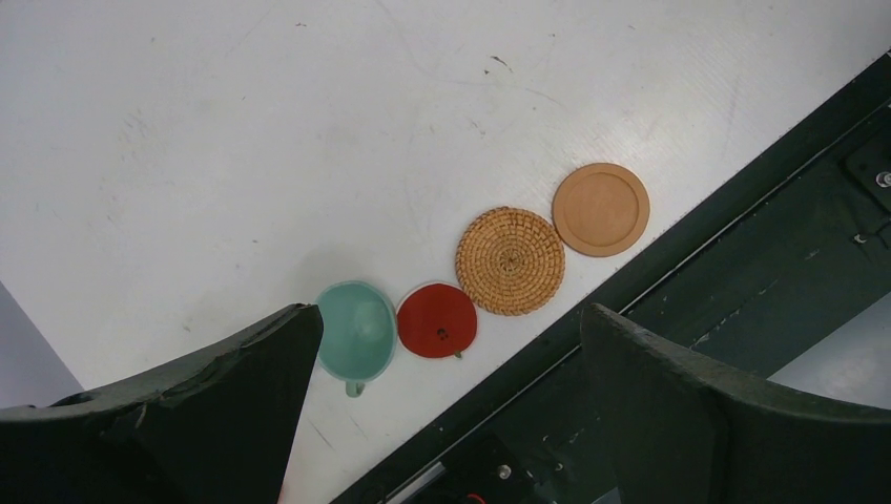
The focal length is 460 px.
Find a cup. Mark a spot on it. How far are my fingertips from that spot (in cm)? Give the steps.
Where the fingertips would meet: pixel (446, 313), depth ≈ 14.9 cm
Cup: pixel (356, 330), depth ≈ 47.8 cm
Ahead = object depth - fingertip depth = 47.8 - 14.9 = 32.9 cm
Right of the fingertips ≈ -9.7 cm
Down from the fingertips ≈ 5.8 cm
Distance = √(ahead² + right² + down²) = √(32.9² + (-9.7)² + 5.8²) = 34.8 cm
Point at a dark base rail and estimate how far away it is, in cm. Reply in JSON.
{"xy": [736, 273], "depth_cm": 42.7}
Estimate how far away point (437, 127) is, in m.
0.463
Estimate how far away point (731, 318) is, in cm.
42.9
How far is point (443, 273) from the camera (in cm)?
47.0
